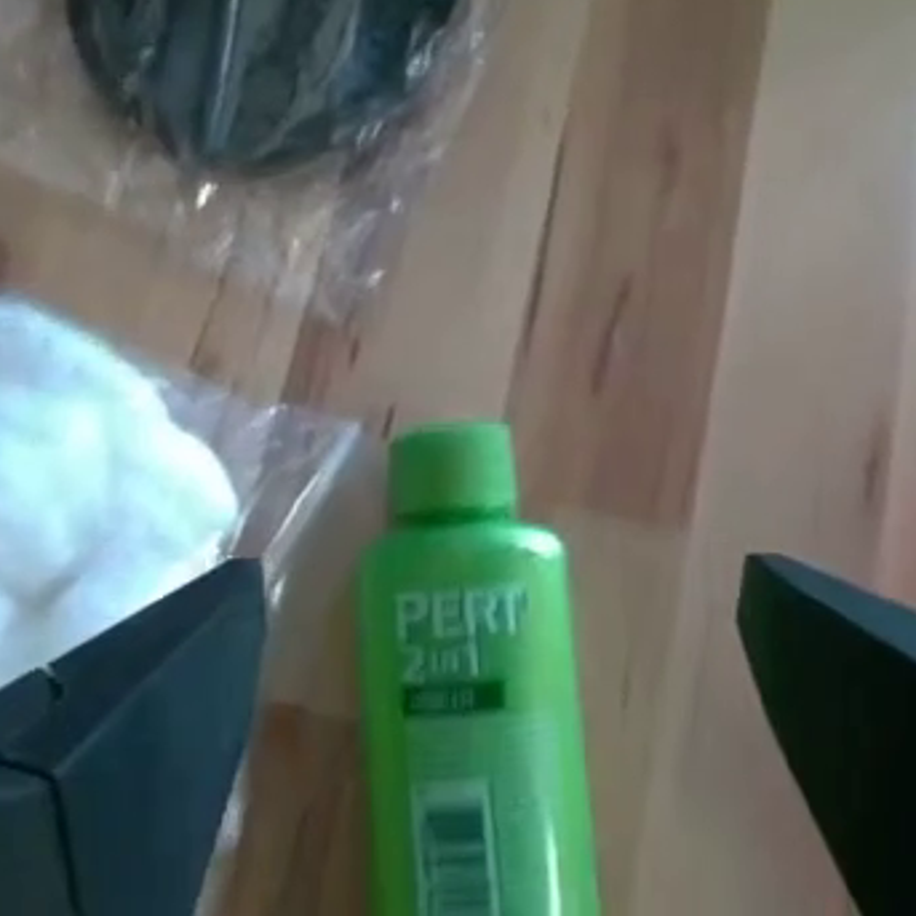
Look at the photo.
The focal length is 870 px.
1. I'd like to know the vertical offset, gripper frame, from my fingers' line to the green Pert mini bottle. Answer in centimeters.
Moving 2.9 cm down aligns it.
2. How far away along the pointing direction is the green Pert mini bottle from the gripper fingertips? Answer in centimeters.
Roughly 1.9 cm ahead of the tips.
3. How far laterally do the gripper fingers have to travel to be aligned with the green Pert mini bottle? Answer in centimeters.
0.5 cm left, roughly.
